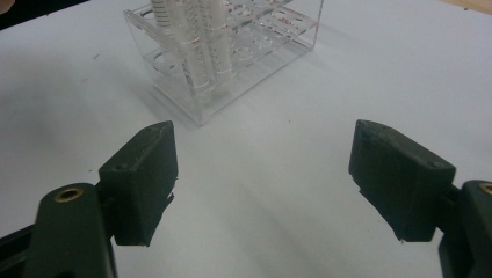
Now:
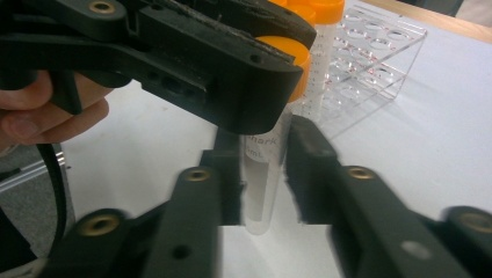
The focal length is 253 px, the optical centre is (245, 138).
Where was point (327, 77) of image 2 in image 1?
[224, 22]
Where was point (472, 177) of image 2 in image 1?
[373, 108]
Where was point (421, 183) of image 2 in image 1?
[329, 119]
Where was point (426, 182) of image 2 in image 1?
[333, 117]
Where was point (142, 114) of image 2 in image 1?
[59, 87]
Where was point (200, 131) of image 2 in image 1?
[120, 97]
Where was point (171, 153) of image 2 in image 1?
[90, 121]
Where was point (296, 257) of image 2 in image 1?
[210, 198]
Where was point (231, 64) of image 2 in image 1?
moved
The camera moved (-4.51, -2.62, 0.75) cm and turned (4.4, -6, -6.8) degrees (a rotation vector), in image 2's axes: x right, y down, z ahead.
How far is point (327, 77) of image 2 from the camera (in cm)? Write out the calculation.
In image 1: (224, 22)
Lens distortion: small
Without the rotation = (224, 22) rotated by (-4.4, 6, 6.8) degrees = (263, 45)
Shift in x = 263 − 327 = -64 px
Pixels from centre = 263 − 245 = 18 px
Depth = (focal length × move right − pixels from centre × move ahead) / shift = (253 × (-4.51) − 18 × 0.75) / (-64) = (-1141.03 − 13.5) / (-64) = -1154.53 / (-64) = 18.0 cm
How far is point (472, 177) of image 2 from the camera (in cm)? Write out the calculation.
In image 1: (373, 108)
Lens distortion: small
Without the rotation = (373, 108) rotated by (-4.4, 6, 6.8) degrees = (409, 144)
Shift in x = 409 − 472 = -63 px
Pixels from centre = 409 − 245 = 164 px
Depth = (focal length × move right − pixels from centre × move ahead) / shift = (253 × (-4.51) − 164 × 0.75) / (-63) = (-1141.03 − 123) / (-63) = -1264.03 / (-63) = 20.1 cm
